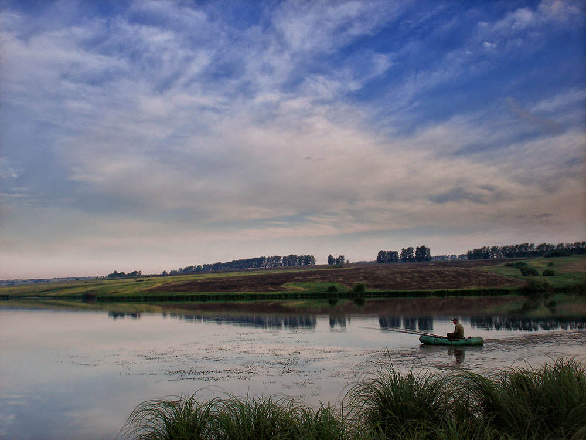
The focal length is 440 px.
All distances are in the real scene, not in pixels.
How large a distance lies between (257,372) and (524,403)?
50.5ft

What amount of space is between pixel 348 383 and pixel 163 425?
28.0 feet

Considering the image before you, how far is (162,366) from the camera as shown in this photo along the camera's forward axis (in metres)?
25.2

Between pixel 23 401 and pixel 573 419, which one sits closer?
pixel 573 419

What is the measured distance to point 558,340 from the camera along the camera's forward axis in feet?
92.9

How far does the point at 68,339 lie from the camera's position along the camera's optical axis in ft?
127

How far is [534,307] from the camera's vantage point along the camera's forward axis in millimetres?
53188

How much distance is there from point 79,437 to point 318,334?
23660mm

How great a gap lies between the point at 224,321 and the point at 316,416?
4182 centimetres

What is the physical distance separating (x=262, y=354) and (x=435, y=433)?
20360mm

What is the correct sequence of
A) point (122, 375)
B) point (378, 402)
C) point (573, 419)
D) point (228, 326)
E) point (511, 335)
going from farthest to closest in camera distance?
point (228, 326) → point (511, 335) → point (122, 375) → point (378, 402) → point (573, 419)

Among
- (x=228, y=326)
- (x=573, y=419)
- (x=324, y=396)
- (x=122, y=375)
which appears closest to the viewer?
(x=573, y=419)

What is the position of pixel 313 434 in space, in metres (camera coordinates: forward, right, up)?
(8.05, 0.37, -3.93)

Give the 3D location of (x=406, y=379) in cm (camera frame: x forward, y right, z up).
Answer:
(1030, 266, -375)

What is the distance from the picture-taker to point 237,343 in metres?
33.1

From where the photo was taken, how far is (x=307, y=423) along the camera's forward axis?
28.4ft

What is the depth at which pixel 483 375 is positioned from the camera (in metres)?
17.7

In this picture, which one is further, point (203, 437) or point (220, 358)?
point (220, 358)

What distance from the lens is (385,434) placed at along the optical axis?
325 inches

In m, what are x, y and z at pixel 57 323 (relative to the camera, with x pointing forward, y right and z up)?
(53.88, -28.87, -12.69)

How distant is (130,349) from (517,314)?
3830 cm

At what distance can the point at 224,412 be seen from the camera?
30.4 ft

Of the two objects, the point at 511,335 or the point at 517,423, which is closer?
the point at 517,423
